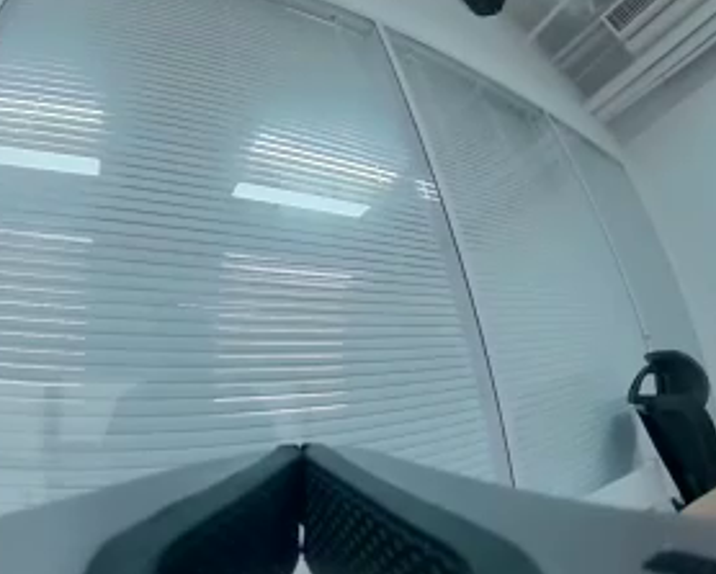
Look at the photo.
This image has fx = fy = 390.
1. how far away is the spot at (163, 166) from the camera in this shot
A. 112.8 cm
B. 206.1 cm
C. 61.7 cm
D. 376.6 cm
C
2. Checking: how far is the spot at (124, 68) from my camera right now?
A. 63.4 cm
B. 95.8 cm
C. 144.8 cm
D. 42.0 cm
A
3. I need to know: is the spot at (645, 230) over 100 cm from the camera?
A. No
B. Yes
B
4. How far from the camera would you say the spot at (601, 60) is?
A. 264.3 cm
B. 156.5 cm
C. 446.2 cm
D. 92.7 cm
A
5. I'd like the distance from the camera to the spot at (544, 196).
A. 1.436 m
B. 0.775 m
A
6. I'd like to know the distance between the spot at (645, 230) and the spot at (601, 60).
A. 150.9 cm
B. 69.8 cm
A
